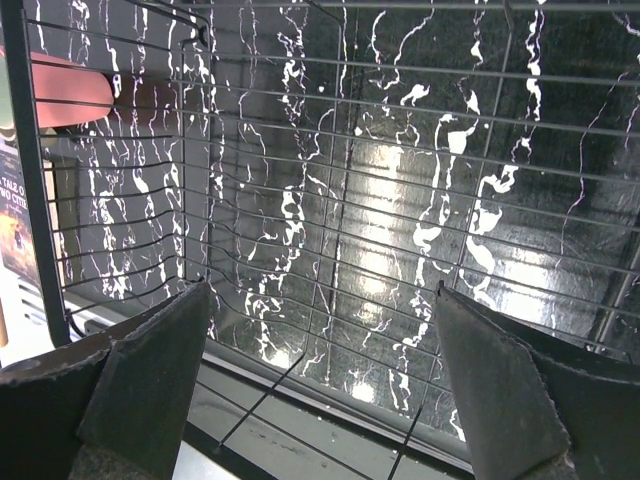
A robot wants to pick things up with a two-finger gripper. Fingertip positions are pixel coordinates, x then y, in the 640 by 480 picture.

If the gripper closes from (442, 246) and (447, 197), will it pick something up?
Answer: Yes

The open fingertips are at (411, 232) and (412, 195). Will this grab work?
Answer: Yes

